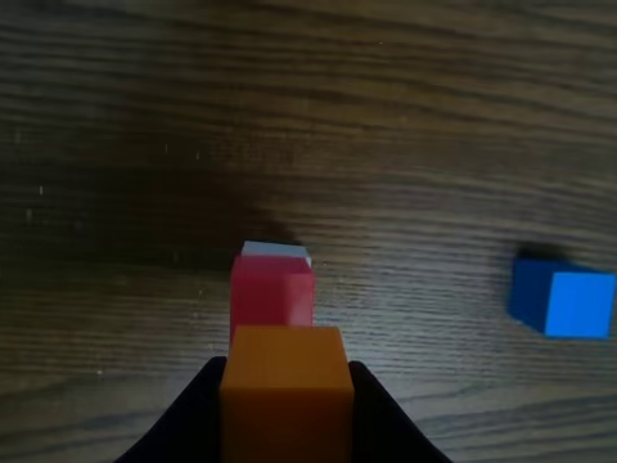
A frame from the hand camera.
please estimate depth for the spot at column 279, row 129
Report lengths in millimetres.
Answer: About 172 mm
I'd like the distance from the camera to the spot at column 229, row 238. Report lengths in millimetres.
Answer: About 175 mm
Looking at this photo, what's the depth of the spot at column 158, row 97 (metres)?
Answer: About 0.165 m
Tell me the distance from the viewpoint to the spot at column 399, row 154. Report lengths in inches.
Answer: About 7.1 in
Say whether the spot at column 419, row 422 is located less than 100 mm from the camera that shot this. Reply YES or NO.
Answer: NO
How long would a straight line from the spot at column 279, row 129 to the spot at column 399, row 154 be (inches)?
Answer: About 2.0 in
